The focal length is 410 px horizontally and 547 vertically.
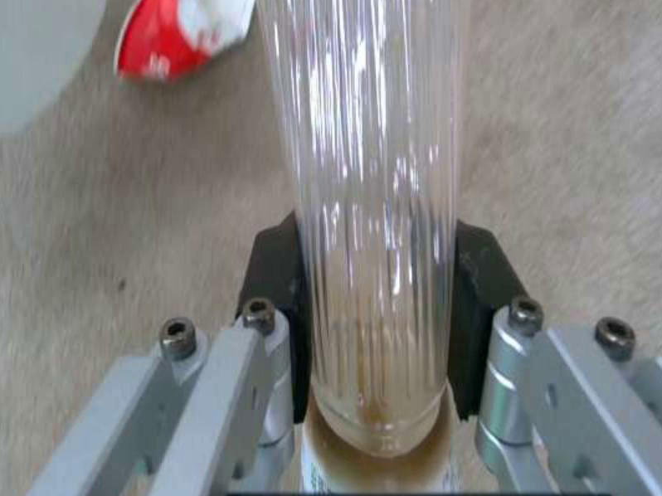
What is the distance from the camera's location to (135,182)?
13.89 inches

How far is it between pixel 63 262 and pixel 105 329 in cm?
6.0

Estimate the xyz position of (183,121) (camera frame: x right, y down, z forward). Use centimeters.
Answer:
(-13.0, -8.4, 35.5)

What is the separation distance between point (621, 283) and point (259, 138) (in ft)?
1.033

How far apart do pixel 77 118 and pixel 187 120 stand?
10.2 cm

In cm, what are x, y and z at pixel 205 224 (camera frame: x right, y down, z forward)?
(-10.8, -1.6, 34.8)

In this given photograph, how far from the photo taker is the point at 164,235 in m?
0.349

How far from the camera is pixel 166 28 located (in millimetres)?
328

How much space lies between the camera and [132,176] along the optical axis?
0.353m

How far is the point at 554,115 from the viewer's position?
341 mm

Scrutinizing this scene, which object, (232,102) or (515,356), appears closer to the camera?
(515,356)

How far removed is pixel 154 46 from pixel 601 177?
15.10 inches

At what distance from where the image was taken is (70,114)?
0.360 metres

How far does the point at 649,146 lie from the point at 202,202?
1.254ft

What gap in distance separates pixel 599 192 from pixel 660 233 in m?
0.054

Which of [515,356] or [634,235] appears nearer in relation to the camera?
[515,356]

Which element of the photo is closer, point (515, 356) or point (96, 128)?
point (515, 356)

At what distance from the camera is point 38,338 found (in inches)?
13.77

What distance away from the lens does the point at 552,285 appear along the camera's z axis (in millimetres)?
329

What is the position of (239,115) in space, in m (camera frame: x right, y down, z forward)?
(-0.080, -0.088, 0.353)

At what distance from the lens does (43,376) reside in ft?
1.138
